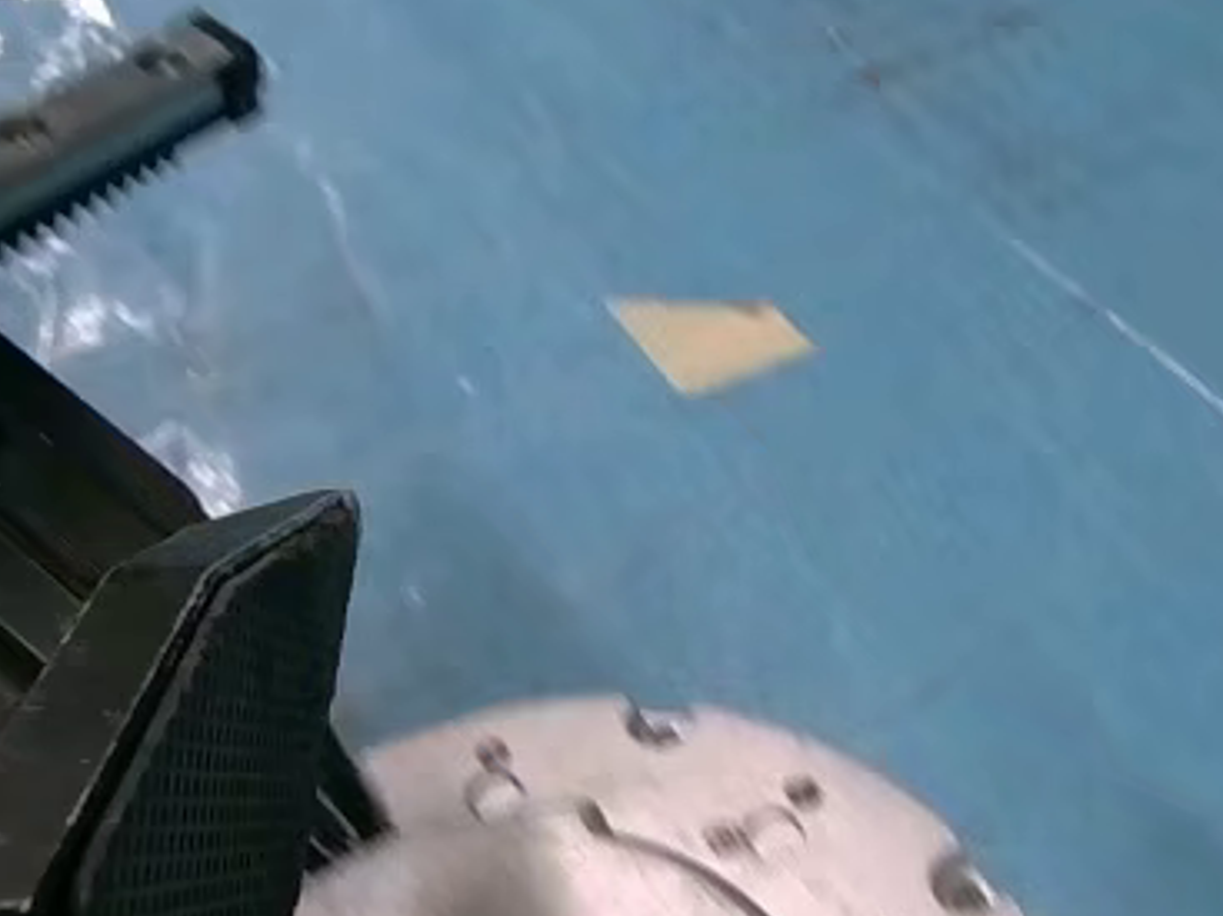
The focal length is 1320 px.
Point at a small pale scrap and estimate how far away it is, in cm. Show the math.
Pixel: (708, 348)
Edges: (641, 348), (814, 348)
Apparent size = 814 - 641 = 173 px
True size: about 2.9 cm
Depth = focal length * true size / apparent size = 1320 * 2.9 / 173 = 22.1 cm
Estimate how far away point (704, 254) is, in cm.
24.5
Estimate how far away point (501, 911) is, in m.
0.12
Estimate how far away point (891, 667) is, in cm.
18.1
